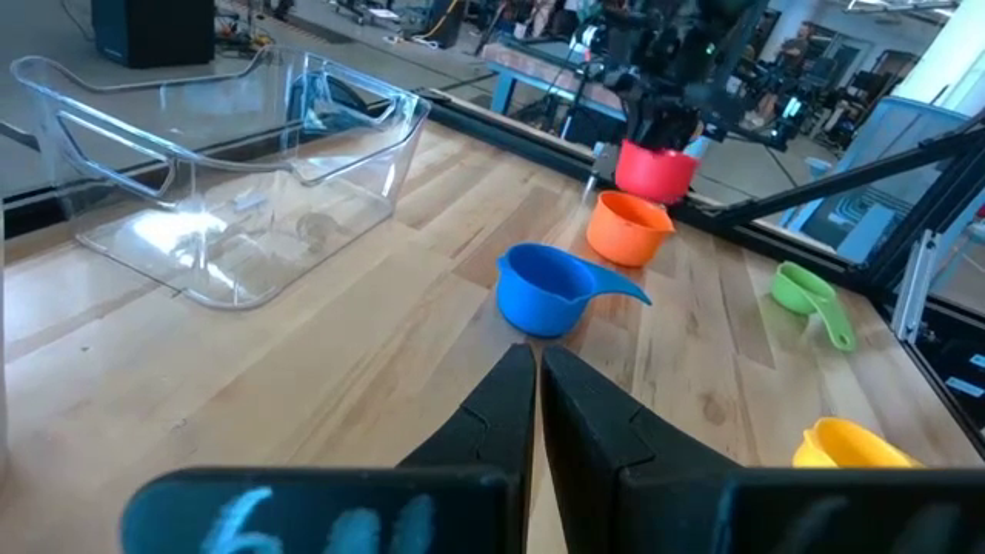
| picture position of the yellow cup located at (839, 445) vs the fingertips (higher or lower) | lower |
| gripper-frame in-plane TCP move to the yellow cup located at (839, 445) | 22.7 cm to the right; 16.8 cm down |
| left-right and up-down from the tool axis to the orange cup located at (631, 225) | 12.6 cm to the right; 6.4 cm down |
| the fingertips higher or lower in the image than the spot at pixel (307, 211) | lower |
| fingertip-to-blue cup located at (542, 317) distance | 26.8 cm |
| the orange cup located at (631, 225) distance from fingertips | 42.1 cm |
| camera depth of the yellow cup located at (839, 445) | 34.1 cm |
